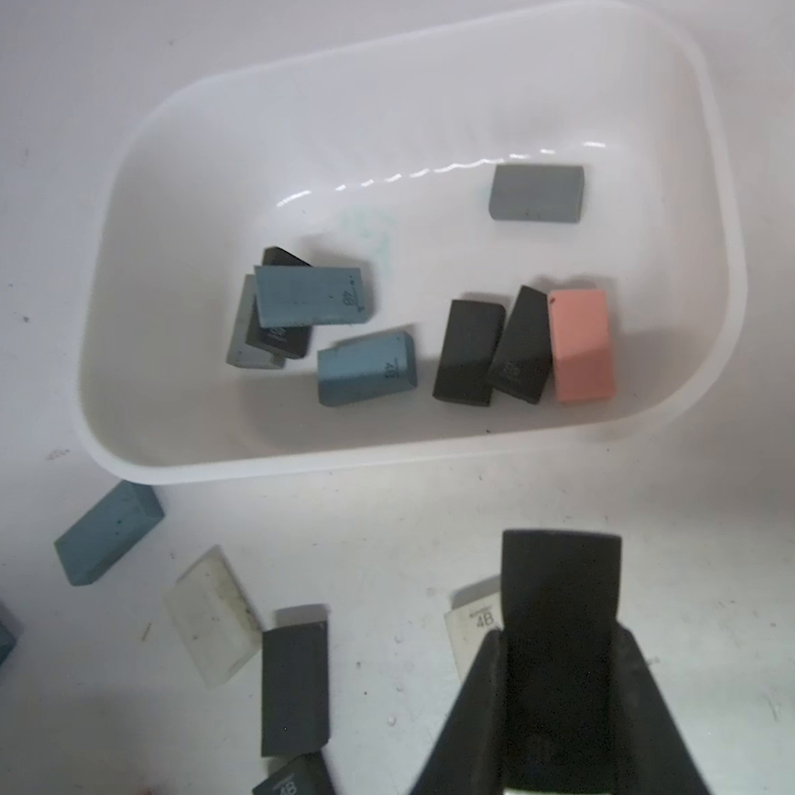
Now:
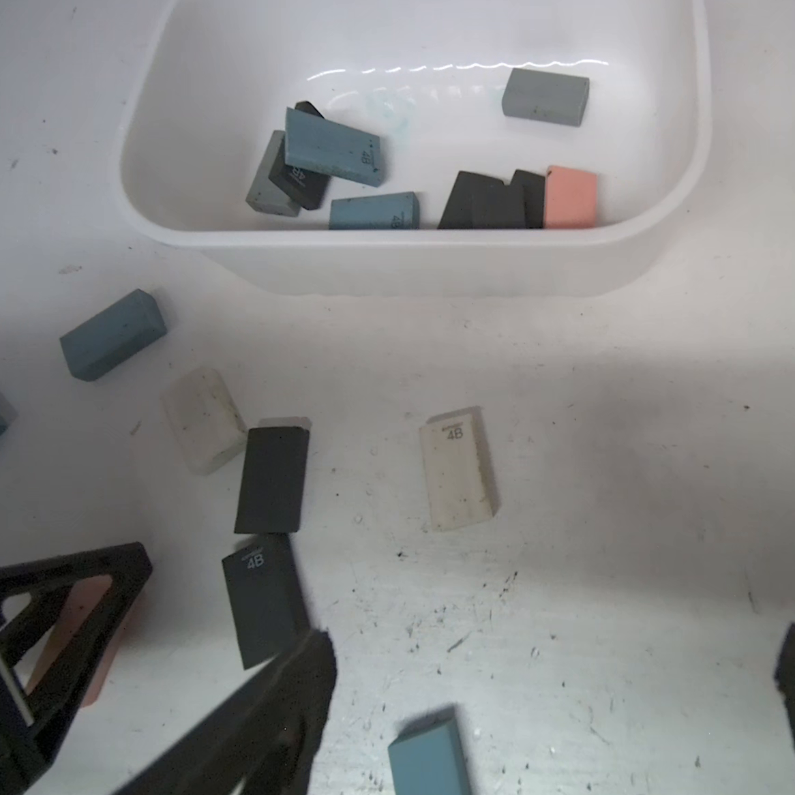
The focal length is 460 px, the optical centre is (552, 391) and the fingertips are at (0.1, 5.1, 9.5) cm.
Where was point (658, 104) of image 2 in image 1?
[665, 191]
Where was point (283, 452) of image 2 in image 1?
[301, 658]
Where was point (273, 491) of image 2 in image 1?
[295, 706]
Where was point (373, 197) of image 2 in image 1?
[362, 339]
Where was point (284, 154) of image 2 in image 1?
[259, 317]
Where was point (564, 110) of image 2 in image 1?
[559, 209]
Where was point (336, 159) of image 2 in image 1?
[315, 310]
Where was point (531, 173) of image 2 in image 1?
[533, 289]
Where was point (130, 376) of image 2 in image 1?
[132, 571]
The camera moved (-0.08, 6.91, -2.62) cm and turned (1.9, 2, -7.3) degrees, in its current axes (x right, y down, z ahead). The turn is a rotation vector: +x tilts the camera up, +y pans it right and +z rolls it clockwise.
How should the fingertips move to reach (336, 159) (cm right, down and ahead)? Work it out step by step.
In image 1: (315, 310)
Lens distortion: small, but non-square pixels can throw off triangulation
Depth by eye ≈ 23.5 cm
Right of the camera ≈ -11.1 cm
Down from the camera ≈ -11.1 cm
From the fingertips = (right, down, depth) - fingertips = (-11.1, -11.1, 23.5) - (0.1, 5.1, 9.5) = (-11.2, -16.2, 14.0) cm
Between the fingers? no
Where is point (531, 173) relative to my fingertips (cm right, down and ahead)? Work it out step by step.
In image 1: (533, 289)
Lens distortion: small
Without the rotation = (533, 289) rotated by (-1.9, -2, 7.3) degrees = (529, 302)
Parallax in y = 302 - 173 = 129 px
Pixels from centre = 302 - 391 = -89 px
Depth = (focal length * move down - pixels from centre * move ahead) / parallax = (460 * 6.91 - (-89) * (-2.62)) / 129 = (3178.6 - 233.18) / 129 = 2945.42 / 129 = 22.8 cm
Right of the camera ≈ -1.0 cm
Down from the camera ≈ -10.1 cm
From the fingertips = (right, down, depth) - fingertips = (-1.0, -10.1, 22.8) - (0.1, 5.1, 9.5) = (-1.1, -15.2, 13.3) cm
Between the fingers? no
